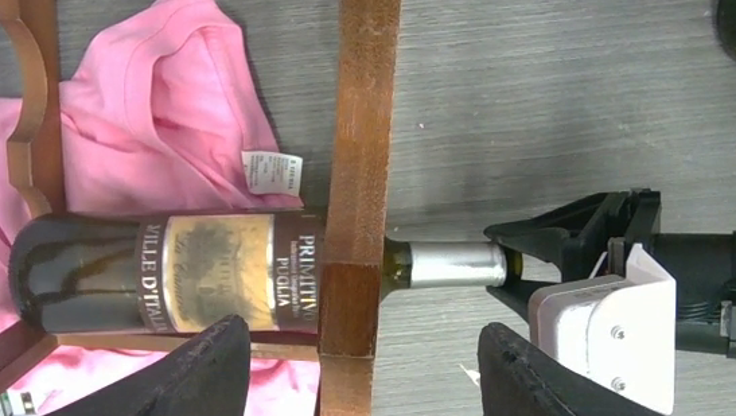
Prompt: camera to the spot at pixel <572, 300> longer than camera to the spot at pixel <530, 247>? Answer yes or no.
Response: No.

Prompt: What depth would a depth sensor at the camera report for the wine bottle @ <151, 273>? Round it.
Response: 33 cm.

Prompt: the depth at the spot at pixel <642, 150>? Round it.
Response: 40 cm.

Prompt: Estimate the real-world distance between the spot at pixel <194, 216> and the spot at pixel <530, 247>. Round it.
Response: 19 cm.

